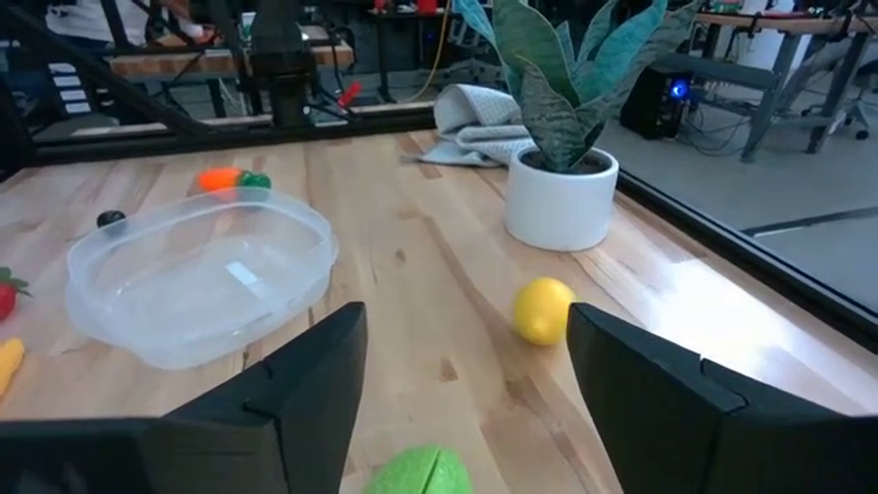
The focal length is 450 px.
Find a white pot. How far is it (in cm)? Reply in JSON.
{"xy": [559, 205], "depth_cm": 39.1}
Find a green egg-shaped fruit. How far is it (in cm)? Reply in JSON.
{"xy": [425, 471], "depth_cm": 17.9}
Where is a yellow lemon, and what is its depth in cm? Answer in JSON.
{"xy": [543, 299], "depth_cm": 29.5}
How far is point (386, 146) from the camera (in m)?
0.675
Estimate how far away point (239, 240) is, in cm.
42.2
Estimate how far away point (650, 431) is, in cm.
7.4
